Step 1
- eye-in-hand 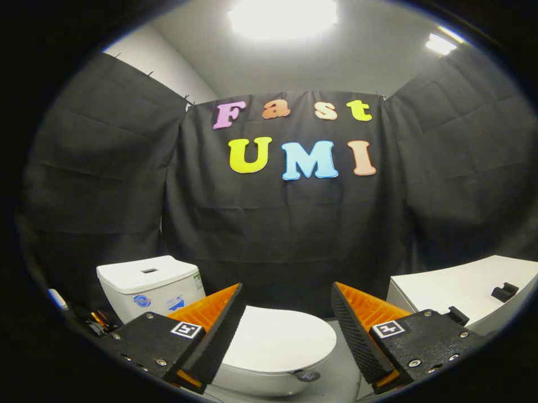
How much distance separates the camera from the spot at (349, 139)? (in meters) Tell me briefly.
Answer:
I'd say 1.177 m.
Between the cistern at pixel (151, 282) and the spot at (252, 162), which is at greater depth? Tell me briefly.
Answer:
The spot at (252, 162).
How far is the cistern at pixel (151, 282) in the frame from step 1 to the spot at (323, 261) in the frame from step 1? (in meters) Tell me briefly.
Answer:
Around 0.947 m, point to point.
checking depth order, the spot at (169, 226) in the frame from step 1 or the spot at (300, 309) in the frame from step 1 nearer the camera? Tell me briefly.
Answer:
The spot at (300, 309) in the frame from step 1 is closest.
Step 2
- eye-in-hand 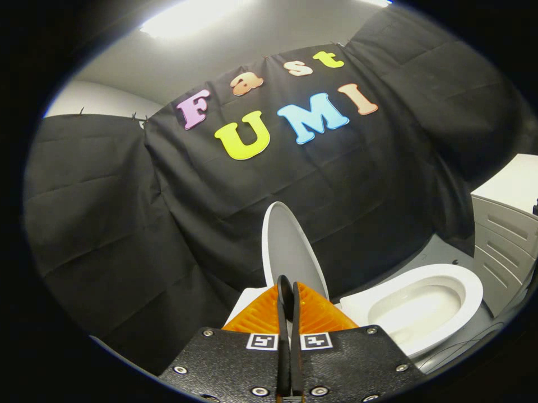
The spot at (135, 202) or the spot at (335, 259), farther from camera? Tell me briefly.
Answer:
Farther: the spot at (335, 259)
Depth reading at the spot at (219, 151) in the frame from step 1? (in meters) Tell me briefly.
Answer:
Its depth is about 1.239 m.
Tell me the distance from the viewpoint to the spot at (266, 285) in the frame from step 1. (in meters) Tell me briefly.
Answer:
Depth: 1.031 m.
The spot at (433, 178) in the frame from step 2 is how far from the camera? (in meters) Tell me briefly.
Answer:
Around 0.880 m.
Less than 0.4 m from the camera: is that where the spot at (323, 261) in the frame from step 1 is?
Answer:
No.
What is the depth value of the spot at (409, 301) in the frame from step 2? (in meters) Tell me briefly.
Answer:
Close to 0.359 m.
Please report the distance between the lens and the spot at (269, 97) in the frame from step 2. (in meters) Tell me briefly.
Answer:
1.011 m or so.
